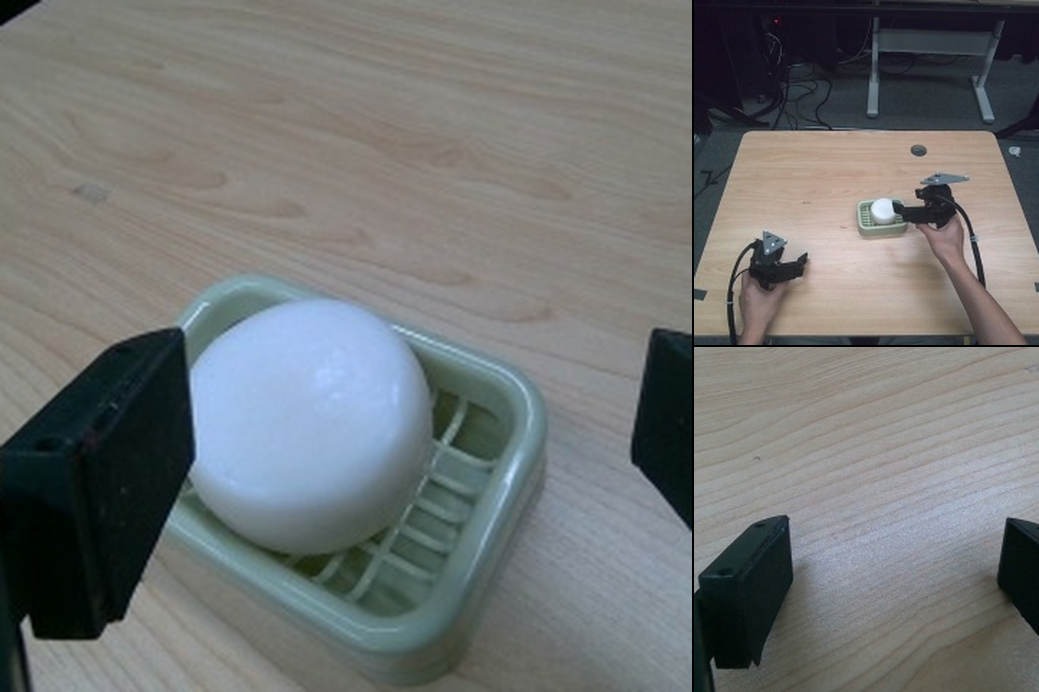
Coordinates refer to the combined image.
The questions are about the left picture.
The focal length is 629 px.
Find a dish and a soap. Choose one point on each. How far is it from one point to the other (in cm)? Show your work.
Dish: at (502, 413), depth ≈ 17.1 cm
Soap: at (309, 419), depth ≈ 15.2 cm
Difference in the image plane ≈ 5.1 cm
Depth difference = 17.1 - 15.2 = 1.9 cm
Straight-line distance = sqrt(difference in the image plane^2 + depth difference^2) = sqrt(5.1^2 + 1.9^2) = 5.4 cm
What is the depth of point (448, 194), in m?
0.266
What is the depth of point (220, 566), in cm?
15.8
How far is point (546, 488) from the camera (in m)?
0.185
